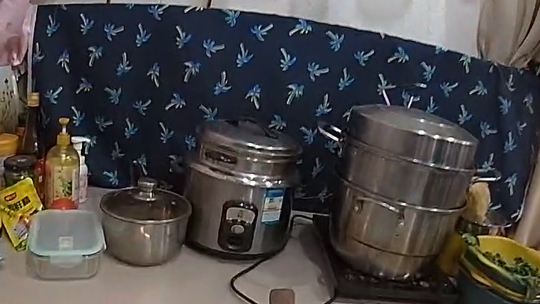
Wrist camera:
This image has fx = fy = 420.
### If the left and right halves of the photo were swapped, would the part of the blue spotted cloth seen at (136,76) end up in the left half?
no

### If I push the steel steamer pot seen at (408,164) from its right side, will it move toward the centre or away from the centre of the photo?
toward the centre

